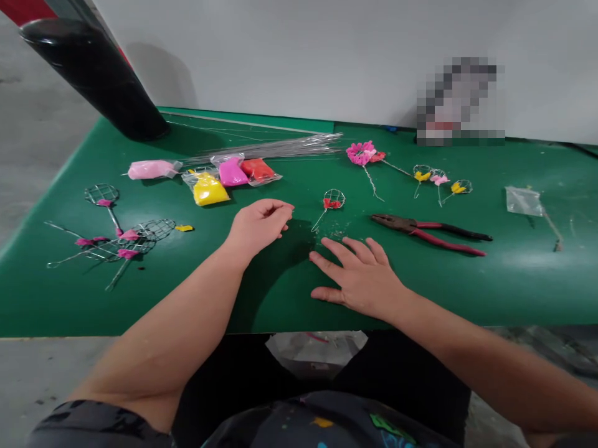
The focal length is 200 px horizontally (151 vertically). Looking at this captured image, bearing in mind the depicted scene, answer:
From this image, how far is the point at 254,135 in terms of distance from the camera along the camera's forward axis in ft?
1.37

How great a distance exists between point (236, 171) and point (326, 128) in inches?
10.14

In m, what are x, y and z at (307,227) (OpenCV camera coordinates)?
(0.014, 0.009, 0.322)

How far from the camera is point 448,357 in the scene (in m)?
0.20

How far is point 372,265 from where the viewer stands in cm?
26.0

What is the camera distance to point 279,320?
25.0 cm

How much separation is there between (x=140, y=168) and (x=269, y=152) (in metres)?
0.22

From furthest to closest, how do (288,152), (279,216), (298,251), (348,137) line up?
(348,137) > (288,152) > (298,251) > (279,216)

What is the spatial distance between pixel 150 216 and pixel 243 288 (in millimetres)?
211

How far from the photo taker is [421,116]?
0.44m

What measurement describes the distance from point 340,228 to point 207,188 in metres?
0.24

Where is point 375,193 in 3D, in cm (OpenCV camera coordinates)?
(14.5, -7.5, 36.9)

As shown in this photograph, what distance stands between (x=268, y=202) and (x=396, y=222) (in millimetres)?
218

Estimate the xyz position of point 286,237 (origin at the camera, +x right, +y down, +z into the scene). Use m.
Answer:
(-0.019, 0.029, 0.311)

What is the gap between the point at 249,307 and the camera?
10.04 inches

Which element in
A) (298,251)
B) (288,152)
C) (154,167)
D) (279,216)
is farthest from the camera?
(288,152)

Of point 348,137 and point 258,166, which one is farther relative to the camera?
point 348,137

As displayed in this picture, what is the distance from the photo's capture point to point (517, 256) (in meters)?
0.33

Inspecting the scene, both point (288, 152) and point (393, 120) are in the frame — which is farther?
point (393, 120)

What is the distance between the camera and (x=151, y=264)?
0.28m

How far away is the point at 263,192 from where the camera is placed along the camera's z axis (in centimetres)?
35.0

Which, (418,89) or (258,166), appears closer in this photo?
(258,166)

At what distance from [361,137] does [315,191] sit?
0.23 m
